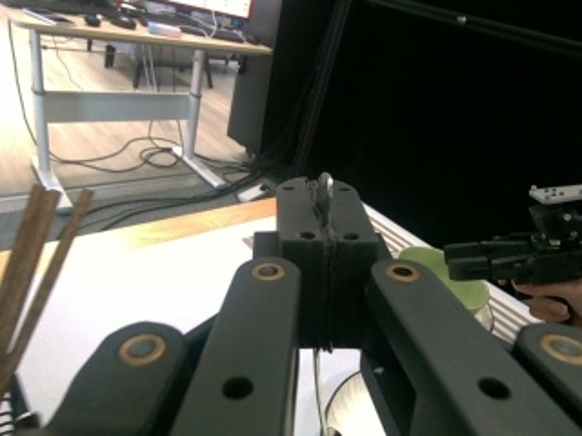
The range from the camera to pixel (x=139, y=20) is 1.57 m.
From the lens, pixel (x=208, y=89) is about 3.75 m away.
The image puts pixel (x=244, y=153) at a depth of 2.61 m.
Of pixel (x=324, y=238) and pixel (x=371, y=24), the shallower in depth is pixel (x=324, y=238).
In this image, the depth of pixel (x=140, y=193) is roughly 1.89 m.
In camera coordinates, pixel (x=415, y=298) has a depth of 0.07 m.
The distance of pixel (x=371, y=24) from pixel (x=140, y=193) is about 1.28 m.
